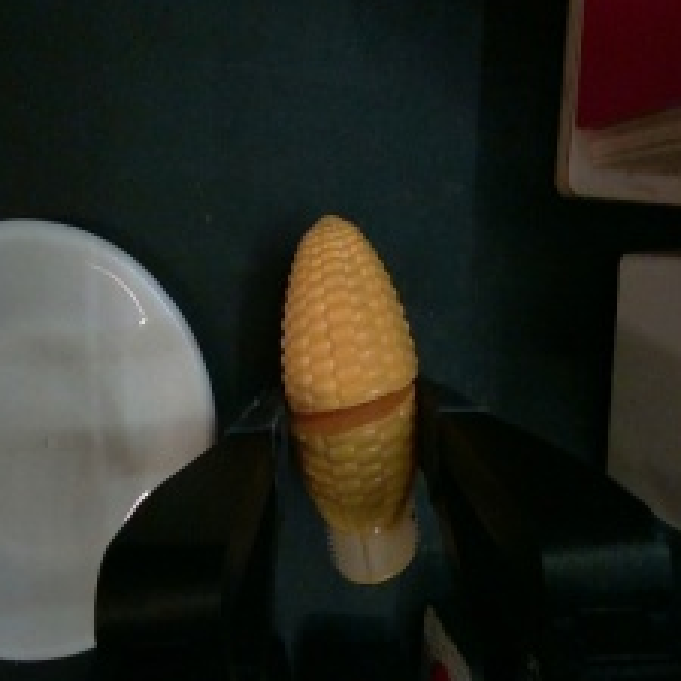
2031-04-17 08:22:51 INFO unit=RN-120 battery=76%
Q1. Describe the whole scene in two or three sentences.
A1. A black gripper is positioned around a yellow toy ear of corn, which has a split across its middle, over a dark surface. A white plate is partly visible on the left. On the right are the edges of a wooden item with a red area and a pale flat-sided object.

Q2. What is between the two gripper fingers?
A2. A toy ear of corn

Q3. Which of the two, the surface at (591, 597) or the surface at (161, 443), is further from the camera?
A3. The surface at (161, 443).

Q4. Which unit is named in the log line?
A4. The unit named in the log line is RN-120.

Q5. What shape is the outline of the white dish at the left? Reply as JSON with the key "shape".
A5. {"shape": "round"}

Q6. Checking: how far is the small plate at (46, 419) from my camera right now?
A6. Approximately 13.1 cm.

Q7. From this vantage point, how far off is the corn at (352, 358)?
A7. Approximately 11.8 cm.

